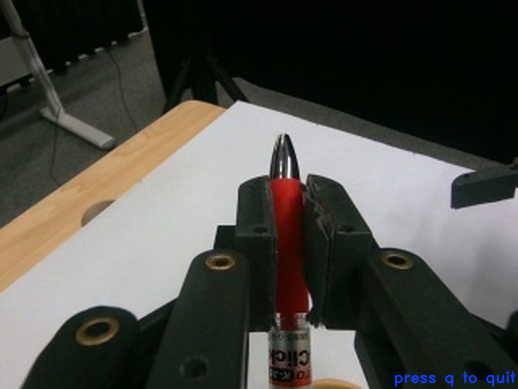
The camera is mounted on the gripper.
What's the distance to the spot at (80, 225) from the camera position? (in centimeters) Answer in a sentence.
Its depth is about 37.8 cm.
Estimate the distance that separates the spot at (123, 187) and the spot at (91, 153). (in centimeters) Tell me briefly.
roughly 123.0 cm
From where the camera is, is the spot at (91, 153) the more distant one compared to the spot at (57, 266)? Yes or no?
yes
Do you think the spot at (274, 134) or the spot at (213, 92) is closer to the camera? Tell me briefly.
Should be the spot at (274, 134).
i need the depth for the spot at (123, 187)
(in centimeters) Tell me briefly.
Estimated at 42.1 cm.
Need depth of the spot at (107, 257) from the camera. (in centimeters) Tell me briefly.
Depth: 32.3 cm.
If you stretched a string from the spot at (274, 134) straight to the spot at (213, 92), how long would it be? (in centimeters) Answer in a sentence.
It comes to 116.7 cm.
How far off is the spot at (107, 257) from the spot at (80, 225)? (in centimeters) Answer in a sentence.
The distance is about 8.1 cm.
